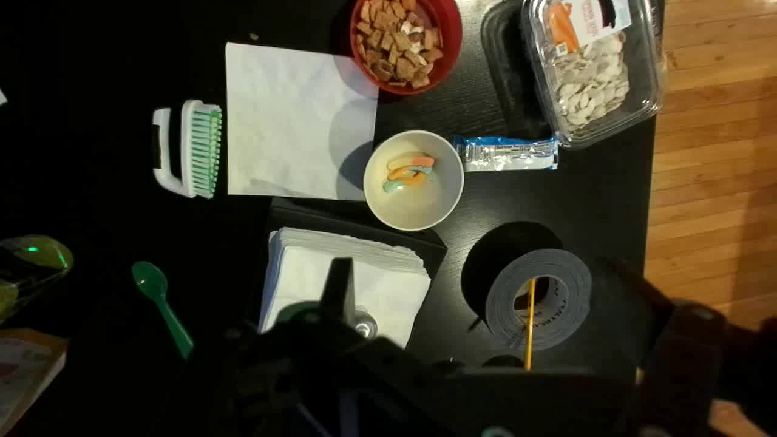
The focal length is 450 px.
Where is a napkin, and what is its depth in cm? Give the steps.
Position in the image: (300, 93)
Edge pixels: (227, 118), (374, 125)
Size in pixels = √((374 − 227)² + (125 − 118)²) = 147 px
True size ≈ 16.7 cm
Distance = focal length × true size ÷ size in pixels = 450 × 16.7 ÷ 147 = 51.1 cm
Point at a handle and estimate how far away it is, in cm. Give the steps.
Position in the image: (168, 181)
Edge pixels: (154, 112), (176, 193)
Size in pixels = √((176 − 154)² + (193 − 112)²) = 84 px
True size ≈ 8.7 cm
Distance = focal length × true size ÷ size in pixels = 450 × 8.7 ÷ 84 = 46.6 cm
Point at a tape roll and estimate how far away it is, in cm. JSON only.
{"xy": [562, 308], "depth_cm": 62.1}
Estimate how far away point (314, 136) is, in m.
0.52
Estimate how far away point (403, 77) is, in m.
0.48
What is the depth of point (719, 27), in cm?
139.7
